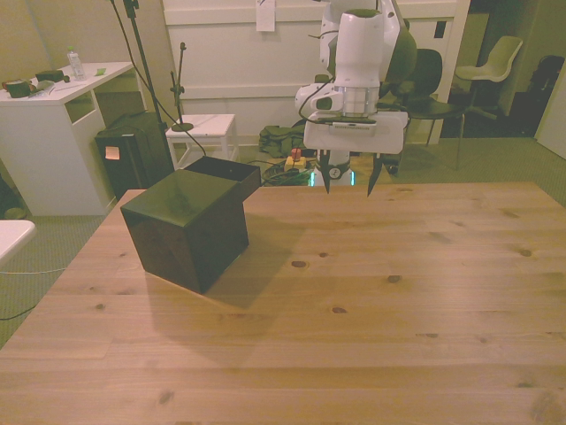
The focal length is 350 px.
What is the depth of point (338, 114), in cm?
67.5
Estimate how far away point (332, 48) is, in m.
0.668
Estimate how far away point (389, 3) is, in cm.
74.6
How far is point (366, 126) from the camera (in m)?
0.674
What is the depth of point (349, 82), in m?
0.628
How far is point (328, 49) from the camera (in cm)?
68.1
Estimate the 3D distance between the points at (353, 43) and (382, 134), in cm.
17.1
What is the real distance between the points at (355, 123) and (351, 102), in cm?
5.0
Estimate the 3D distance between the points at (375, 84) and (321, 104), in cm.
10.3
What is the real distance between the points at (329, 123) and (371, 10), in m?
0.204
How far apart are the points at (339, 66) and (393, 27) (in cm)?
18.5
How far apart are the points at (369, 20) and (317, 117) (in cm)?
18.4
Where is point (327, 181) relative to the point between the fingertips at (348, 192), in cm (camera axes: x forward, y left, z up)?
-0.8, 4.7, 2.2
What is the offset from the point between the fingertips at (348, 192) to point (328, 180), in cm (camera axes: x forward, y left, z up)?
-1.0, 4.5, 2.6
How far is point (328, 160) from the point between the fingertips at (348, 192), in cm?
8.5
